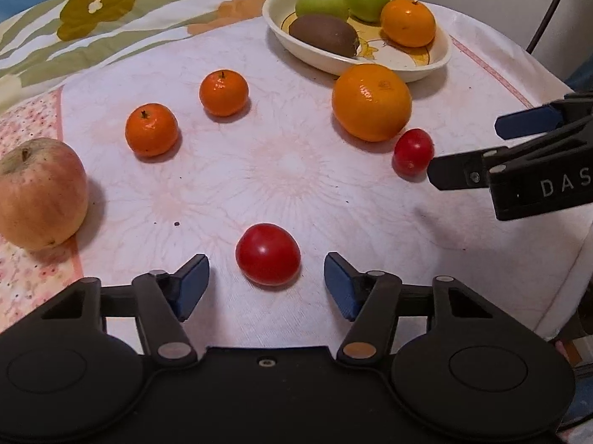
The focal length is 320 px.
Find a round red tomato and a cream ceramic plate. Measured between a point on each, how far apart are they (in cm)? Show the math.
Round red tomato: pixel (267, 253), depth ≈ 15.0 cm
Cream ceramic plate: pixel (407, 69), depth ≈ 21.8 cm
Offset in the image plane ≈ 16.7 cm
Depth offset = 21.8 - 15.0 = 6.8 cm
Distance = √(offset in the image plane² + depth offset²) = √(16.7² + 6.8²) = 18.0 cm
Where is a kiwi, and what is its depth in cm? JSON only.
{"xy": [327, 33], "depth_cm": 23.9}
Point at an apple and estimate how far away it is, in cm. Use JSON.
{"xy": [37, 186], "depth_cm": 13.3}
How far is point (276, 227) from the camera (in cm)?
16.0
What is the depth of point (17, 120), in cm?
24.1
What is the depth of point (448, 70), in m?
0.281
